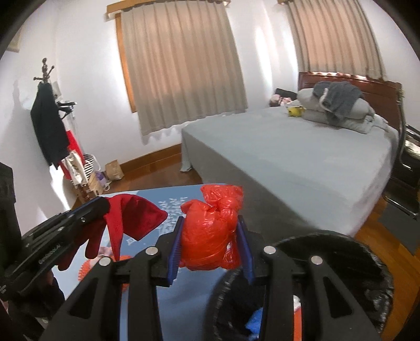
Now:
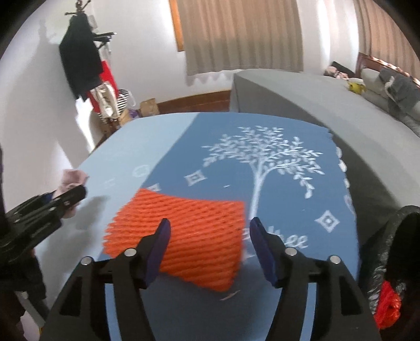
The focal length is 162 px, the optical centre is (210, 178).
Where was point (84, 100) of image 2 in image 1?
[56, 168]
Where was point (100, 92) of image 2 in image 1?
[69, 160]
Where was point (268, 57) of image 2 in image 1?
[213, 103]
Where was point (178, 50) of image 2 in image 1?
[132, 111]
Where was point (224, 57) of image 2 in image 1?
[172, 112]
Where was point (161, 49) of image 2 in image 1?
[117, 111]
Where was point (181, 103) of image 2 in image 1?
[141, 162]
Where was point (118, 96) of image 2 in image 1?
[84, 162]
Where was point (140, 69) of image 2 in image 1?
[101, 133]
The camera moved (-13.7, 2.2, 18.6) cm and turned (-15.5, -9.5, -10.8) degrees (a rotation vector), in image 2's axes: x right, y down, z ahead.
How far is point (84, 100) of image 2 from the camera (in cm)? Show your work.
Same point in image 1: (56, 168)
Lens distortion: too large to triangulate
Estimated depth ≈ 93.2 cm
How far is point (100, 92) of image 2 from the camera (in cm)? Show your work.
Same point in image 1: (69, 160)
Lens distortion: too large to triangulate
Estimated depth ≈ 93.8 cm
